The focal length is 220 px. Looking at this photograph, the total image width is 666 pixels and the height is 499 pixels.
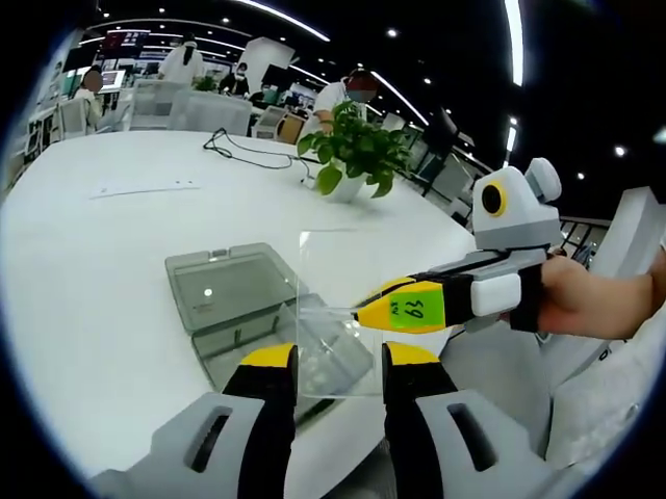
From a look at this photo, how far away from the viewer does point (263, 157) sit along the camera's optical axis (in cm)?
76.9

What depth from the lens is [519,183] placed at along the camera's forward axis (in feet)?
0.369

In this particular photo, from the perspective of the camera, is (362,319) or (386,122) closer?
(362,319)

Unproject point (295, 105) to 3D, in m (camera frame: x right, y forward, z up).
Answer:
(-1.056, 4.516, 3.533)

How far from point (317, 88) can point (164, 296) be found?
597.9cm

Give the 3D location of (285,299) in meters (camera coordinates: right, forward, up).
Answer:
(-0.064, 0.258, -0.063)

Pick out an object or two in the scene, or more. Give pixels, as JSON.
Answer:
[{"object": "sheet", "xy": [333, 274]}]

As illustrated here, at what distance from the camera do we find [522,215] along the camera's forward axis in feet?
0.362

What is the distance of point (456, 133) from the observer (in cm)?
159.3

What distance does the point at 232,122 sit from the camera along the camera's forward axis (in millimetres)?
913

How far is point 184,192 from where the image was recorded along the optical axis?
1.234 feet

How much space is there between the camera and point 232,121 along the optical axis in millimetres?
910

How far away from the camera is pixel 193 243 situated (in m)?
0.289

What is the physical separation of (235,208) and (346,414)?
41.3 centimetres

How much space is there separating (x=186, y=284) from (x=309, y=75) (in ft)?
19.457

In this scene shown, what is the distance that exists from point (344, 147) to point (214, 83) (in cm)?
285.4

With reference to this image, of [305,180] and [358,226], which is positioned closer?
[358,226]

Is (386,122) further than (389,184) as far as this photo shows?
Yes
